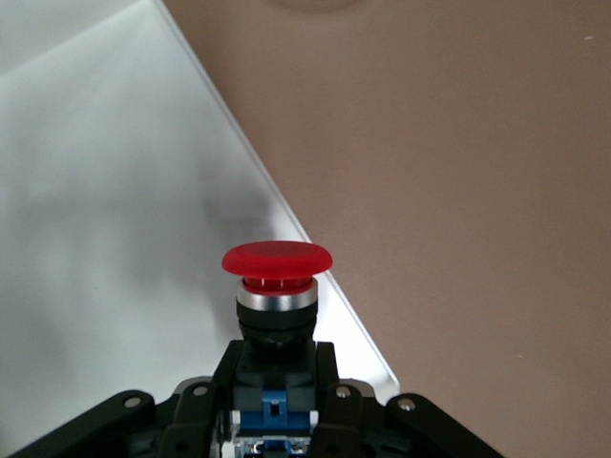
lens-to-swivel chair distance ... Not in frame
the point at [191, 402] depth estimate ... 11 centimeters
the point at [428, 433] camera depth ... 10 centimeters
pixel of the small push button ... [277, 286]
